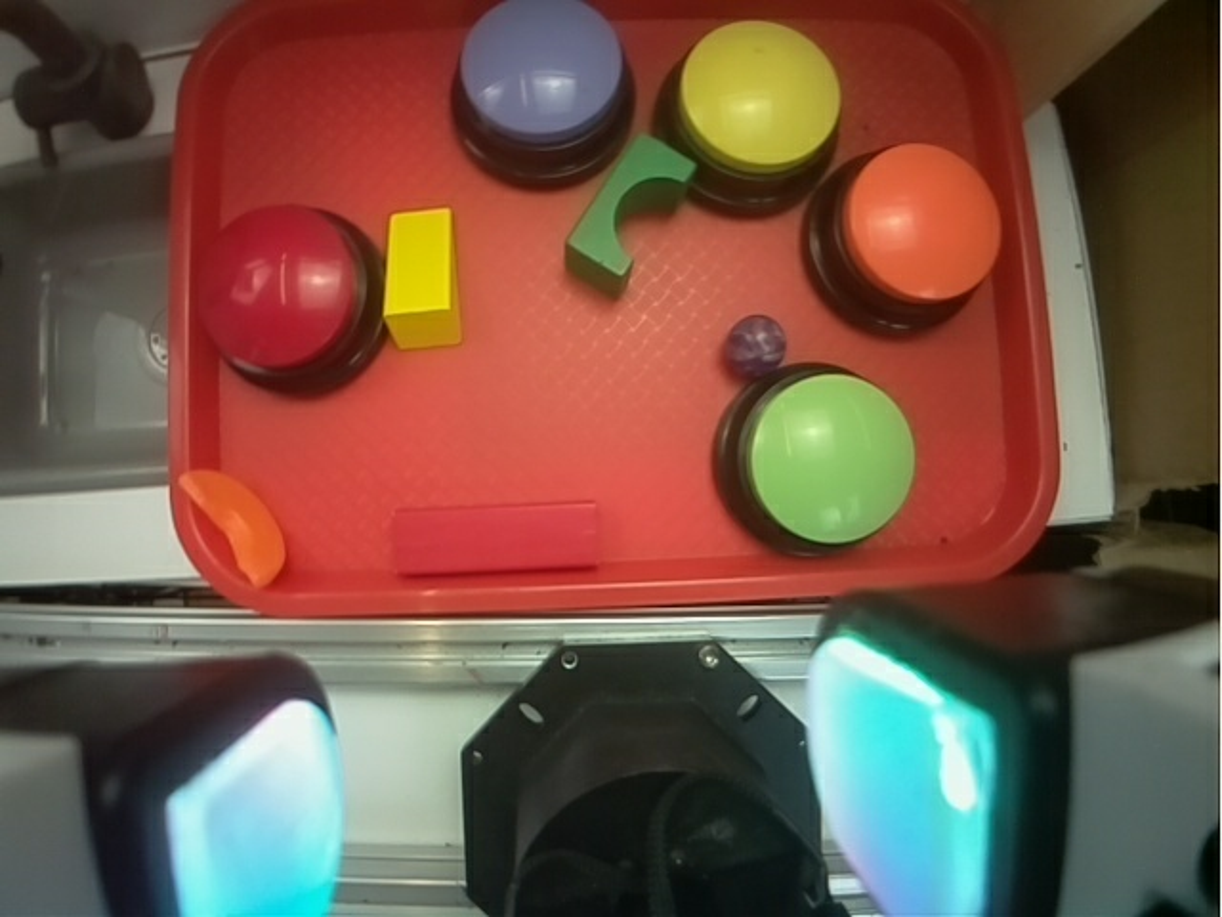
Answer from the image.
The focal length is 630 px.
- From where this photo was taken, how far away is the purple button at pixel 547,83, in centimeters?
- The depth is 26.4cm.
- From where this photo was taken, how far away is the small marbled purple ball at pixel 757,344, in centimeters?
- The depth is 27.1cm.
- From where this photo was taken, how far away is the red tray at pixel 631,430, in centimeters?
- The depth is 29.4cm.
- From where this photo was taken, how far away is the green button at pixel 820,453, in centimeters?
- The depth is 25.8cm.
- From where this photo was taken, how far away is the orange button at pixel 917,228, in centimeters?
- The depth is 26.2cm.
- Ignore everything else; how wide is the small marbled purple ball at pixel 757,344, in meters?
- 0.026m
